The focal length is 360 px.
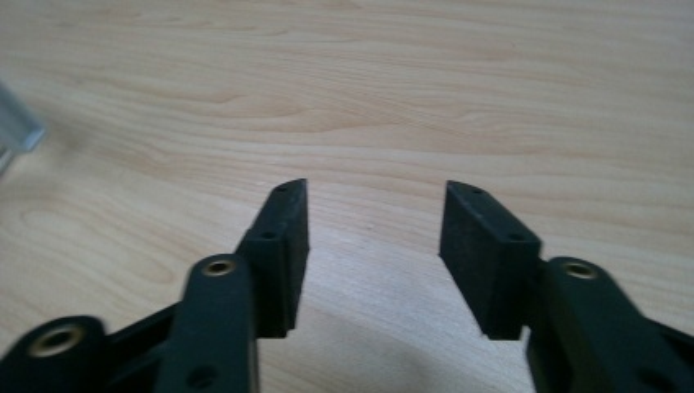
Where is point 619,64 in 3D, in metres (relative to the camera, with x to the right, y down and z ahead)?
(0.193, -0.093, 0.250)

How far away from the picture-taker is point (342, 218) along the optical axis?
177 millimetres

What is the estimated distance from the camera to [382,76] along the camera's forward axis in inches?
10.14

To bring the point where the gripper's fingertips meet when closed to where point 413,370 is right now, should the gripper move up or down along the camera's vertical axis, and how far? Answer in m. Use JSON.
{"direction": "down", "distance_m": 0.058}

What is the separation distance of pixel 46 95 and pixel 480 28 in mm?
348

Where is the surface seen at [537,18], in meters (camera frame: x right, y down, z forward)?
(0.163, -0.152, 0.302)

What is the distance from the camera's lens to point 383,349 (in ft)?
0.446

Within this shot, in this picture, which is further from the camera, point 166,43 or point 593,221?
point 166,43

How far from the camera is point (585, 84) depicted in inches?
9.34

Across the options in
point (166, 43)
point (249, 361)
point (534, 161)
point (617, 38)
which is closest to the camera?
point (249, 361)

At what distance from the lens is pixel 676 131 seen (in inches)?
7.98

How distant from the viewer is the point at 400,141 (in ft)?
0.691

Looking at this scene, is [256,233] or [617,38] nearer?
[256,233]

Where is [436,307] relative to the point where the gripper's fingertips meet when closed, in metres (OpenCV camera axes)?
(0.028, 0.039, 0.033)

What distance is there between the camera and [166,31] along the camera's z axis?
328mm

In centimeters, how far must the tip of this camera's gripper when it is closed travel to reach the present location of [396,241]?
5.8

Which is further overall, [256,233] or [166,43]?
[166,43]

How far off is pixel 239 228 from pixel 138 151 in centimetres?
9.8

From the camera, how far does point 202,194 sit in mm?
194

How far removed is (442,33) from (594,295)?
281 millimetres

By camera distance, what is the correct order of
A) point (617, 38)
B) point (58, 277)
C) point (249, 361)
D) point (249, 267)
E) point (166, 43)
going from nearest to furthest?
point (249, 361), point (249, 267), point (58, 277), point (617, 38), point (166, 43)

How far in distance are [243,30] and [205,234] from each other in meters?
0.223

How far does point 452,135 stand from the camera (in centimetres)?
21.2

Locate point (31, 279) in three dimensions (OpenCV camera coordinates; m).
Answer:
(-0.148, 0.039, 0.166)

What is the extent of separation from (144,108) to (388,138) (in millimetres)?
174

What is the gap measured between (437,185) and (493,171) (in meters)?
0.033

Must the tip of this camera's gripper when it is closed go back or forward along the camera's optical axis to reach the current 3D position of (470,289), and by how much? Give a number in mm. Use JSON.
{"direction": "back", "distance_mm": 27}
